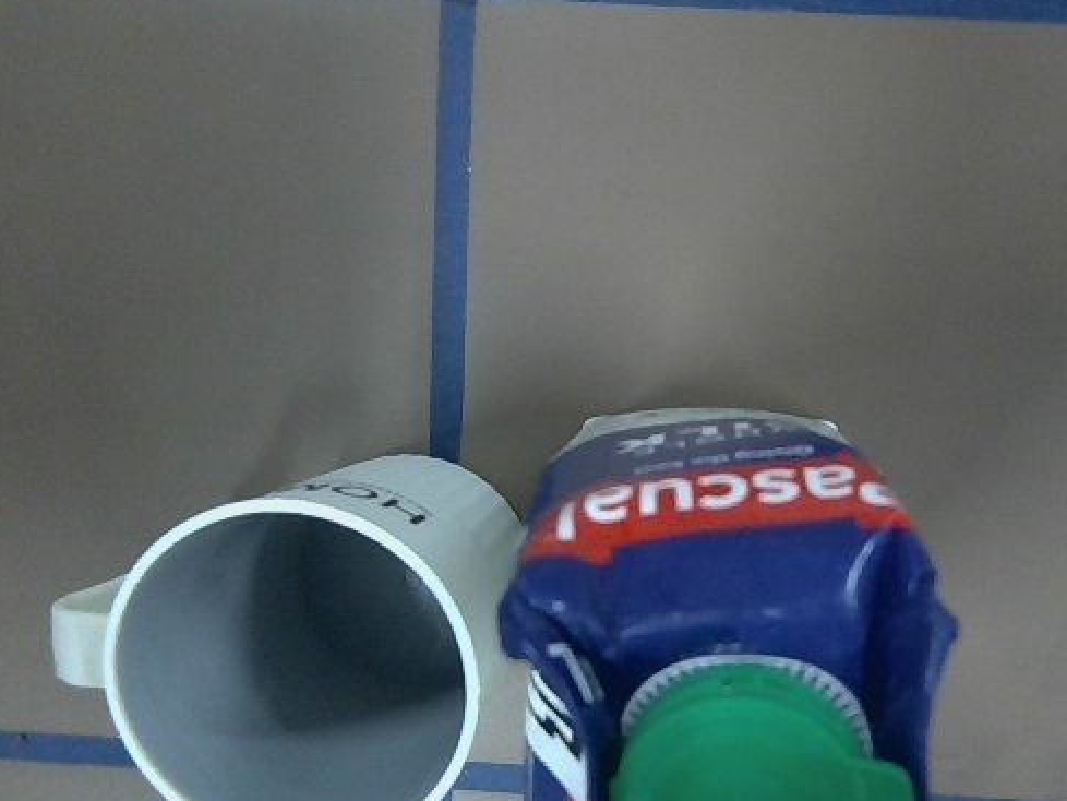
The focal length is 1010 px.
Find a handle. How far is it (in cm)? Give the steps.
Pixel: (84, 612)
Opposite edges: (70, 685), (88, 588)
Apparent size = √((88 - 70)² + (685 - 588)²) = 99 px
True size ≈ 2.5 cm
Depth = focal length × true size / apparent size = 1010 × 2.5 / 99 = 25.5 cm
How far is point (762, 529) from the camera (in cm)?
12.8
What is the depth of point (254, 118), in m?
0.292
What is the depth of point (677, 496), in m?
0.135
